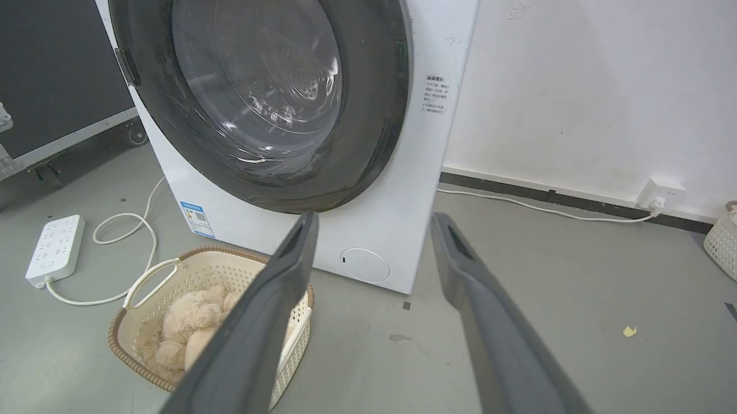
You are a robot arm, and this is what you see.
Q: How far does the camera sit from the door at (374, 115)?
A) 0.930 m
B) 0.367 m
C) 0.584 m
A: B
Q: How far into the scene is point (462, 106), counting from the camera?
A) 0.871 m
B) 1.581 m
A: A
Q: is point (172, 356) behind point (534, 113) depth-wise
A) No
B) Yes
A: A
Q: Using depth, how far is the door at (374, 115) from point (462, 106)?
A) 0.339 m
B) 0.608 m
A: B
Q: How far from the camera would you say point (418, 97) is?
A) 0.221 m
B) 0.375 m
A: B
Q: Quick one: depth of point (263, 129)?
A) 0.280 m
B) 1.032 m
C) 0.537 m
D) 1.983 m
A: C
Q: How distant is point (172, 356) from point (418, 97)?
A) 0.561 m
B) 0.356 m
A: A
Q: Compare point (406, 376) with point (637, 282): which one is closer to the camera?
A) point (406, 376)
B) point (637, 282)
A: A
